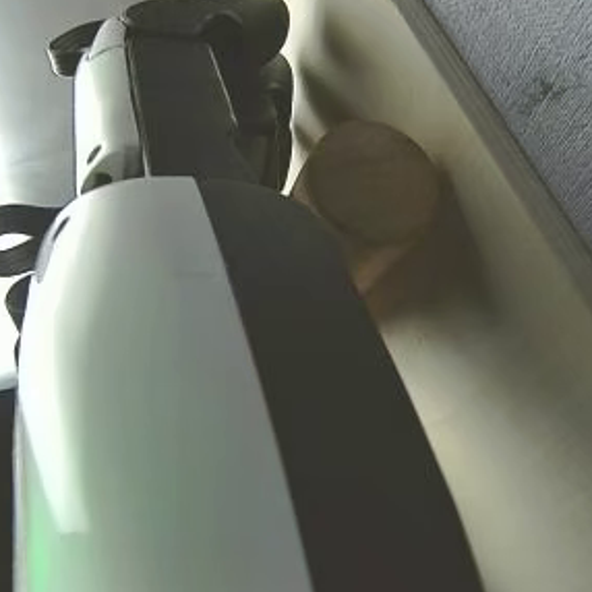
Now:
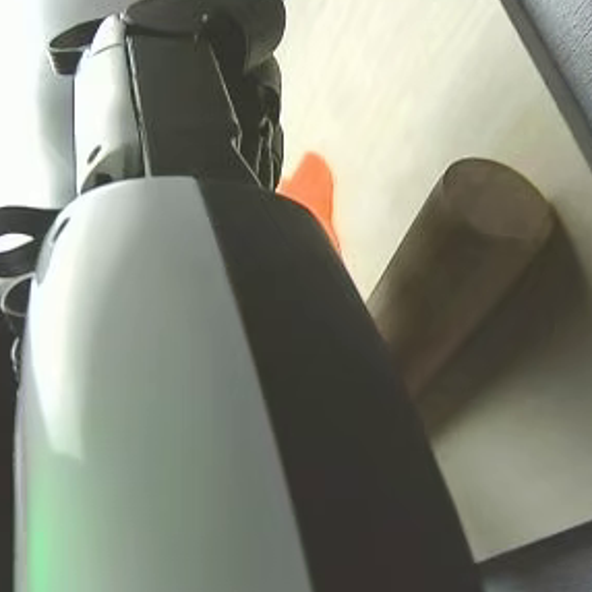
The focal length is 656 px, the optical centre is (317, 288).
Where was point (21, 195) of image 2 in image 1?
hidden
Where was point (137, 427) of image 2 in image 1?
on the gripper
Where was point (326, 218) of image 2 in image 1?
hidden
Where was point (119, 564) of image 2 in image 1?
on the gripper
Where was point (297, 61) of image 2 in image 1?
hidden
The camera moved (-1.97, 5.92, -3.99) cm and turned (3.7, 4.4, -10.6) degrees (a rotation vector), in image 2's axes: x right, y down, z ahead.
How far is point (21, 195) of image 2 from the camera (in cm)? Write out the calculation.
Same point in image 1: hidden, so can't triangulate
Depth by eye ≈ 47.6 cm
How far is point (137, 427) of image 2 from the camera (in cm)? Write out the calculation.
Same point in image 1: it moves with the camera, so can't triangulate
Depth by eye ≈ 6.0 cm
